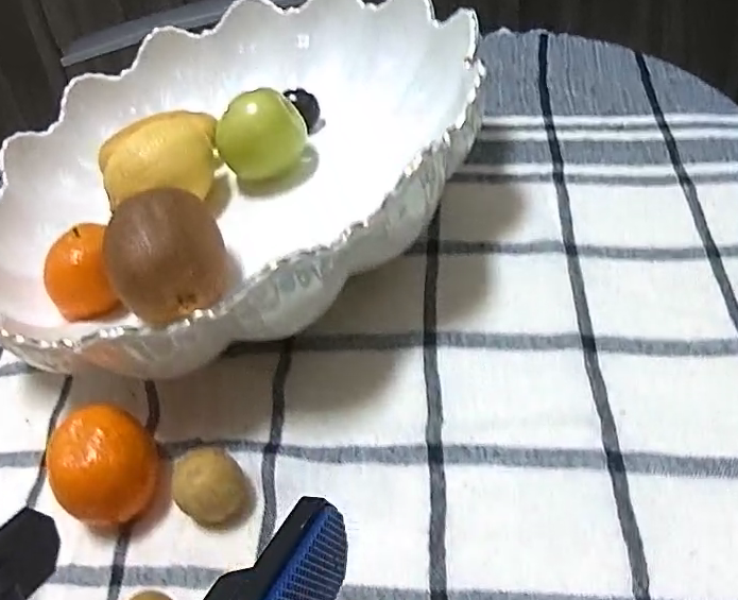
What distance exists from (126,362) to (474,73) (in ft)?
0.586

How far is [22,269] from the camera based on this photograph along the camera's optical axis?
1.021 ft

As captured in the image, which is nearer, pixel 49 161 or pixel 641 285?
pixel 641 285

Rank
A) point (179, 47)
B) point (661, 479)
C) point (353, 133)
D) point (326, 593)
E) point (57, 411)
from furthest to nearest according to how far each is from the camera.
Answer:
point (179, 47), point (353, 133), point (57, 411), point (661, 479), point (326, 593)

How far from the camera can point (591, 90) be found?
36.3cm

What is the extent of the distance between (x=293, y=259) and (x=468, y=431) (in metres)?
0.085

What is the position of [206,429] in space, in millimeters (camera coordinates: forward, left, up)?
(255, 67, -50)

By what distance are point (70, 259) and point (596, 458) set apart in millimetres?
243

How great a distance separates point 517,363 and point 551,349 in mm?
14

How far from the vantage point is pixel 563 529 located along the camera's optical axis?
190 mm

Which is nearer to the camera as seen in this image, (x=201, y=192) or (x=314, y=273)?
(x=314, y=273)

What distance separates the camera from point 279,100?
324 millimetres

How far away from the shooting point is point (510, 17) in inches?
31.07

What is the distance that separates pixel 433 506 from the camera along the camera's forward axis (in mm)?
208

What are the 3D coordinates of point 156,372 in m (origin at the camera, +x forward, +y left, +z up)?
(0.230, 0.079, -0.025)

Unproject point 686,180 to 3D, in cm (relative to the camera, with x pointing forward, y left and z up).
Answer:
(29.1, -15.3, 6.1)

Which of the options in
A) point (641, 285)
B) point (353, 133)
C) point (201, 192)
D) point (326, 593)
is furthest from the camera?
point (353, 133)

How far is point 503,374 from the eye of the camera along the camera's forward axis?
0.238 m

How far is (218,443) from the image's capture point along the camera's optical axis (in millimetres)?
248

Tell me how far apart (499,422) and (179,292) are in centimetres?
13.7

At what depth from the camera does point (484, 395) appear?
234 millimetres

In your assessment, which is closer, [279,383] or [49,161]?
[279,383]

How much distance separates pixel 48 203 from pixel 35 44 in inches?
27.62
